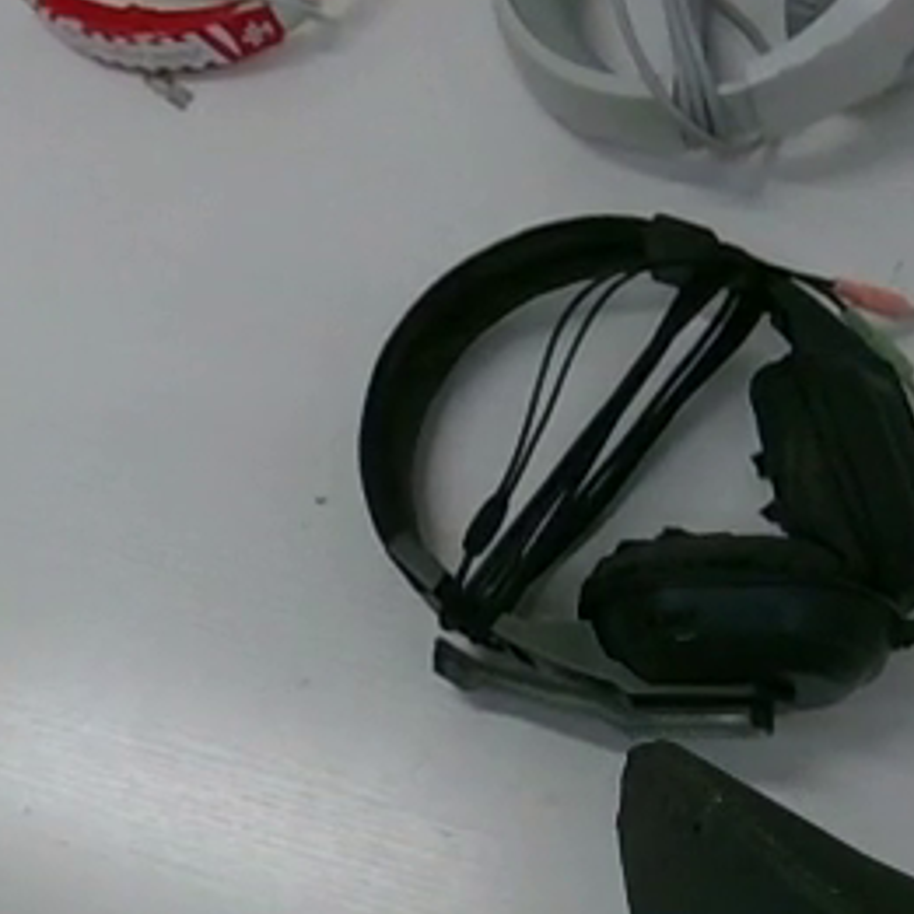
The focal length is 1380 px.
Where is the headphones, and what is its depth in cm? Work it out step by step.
Position in the image: (719, 628)
Opposite edges: (411, 584), (898, 370)
Size in the image = sqrt((898 - 411)^2 + (584 - 370)^2) = 532 px
Real size: about 16.8 cm
Distance from the camera = focal length * real size / size in the image = 1380 * 16.8 / 532 = 43.6 cm
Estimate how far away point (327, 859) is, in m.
0.477
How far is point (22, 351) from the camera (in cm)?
58.9
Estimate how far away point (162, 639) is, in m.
0.524
